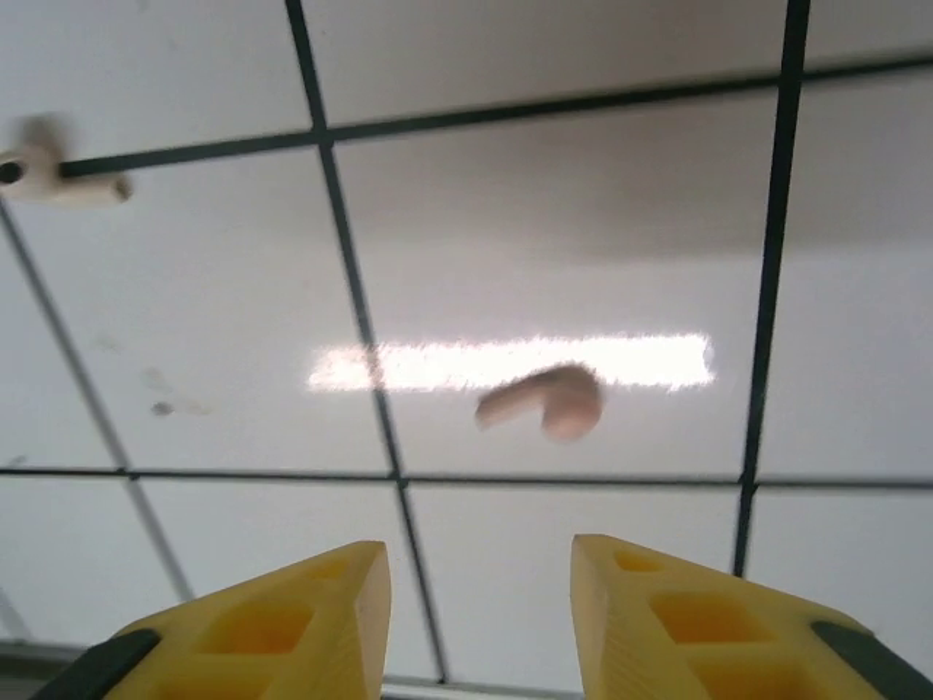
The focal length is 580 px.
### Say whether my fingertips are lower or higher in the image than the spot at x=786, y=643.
higher

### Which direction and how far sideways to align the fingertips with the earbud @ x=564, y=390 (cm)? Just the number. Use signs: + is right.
2.4

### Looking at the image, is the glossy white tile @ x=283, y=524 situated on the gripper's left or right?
left

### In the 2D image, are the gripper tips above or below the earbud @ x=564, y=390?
below

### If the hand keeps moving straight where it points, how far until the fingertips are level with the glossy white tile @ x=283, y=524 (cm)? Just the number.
8.2

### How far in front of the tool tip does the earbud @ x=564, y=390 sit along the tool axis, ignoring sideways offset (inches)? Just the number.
2.5

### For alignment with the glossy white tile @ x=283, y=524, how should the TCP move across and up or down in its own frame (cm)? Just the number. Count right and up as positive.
[-6.5, -6.7]

